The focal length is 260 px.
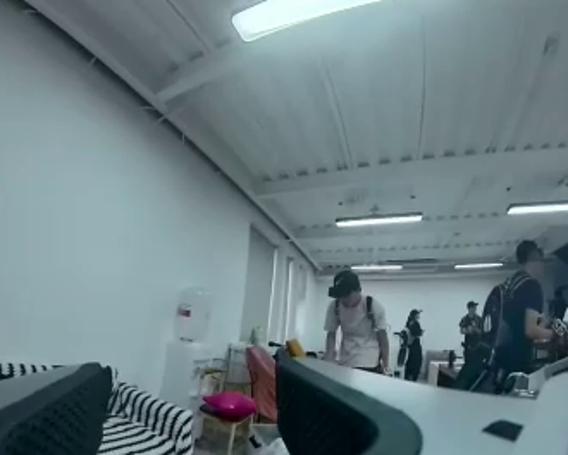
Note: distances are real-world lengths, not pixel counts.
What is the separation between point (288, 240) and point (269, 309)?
48.33 inches

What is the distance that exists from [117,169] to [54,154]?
45.4cm

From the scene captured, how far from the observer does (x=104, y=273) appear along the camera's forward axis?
4.161ft

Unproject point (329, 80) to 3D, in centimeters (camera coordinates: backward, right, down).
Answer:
(-183.8, 37.8, -105.8)

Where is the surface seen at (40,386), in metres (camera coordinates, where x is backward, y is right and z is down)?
(-0.043, -0.063, 0.046)

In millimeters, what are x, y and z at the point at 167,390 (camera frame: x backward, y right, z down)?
(-1593, -785, 1228)

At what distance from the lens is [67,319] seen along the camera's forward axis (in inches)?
39.36

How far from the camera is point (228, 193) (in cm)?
285.9

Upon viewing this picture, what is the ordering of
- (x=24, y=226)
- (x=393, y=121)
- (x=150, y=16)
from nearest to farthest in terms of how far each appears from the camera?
(x=24, y=226) < (x=150, y=16) < (x=393, y=121)

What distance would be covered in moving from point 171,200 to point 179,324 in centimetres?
99.9

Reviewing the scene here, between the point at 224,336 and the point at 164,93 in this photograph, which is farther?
the point at 224,336

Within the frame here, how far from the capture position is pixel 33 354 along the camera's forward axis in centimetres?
78.3

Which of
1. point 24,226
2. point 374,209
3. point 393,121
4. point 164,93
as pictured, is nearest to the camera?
point 24,226

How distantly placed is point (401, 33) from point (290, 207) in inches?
104.79

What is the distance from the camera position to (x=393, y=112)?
83.42 inches

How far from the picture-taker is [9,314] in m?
0.711

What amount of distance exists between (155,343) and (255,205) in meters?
2.322

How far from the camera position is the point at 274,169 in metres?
2.946

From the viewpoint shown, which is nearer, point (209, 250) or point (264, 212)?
point (209, 250)

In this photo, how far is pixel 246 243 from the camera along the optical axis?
10.494ft

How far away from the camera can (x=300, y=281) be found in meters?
4.711

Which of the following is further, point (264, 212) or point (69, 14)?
point (264, 212)

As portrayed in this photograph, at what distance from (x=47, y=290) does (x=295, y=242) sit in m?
3.901
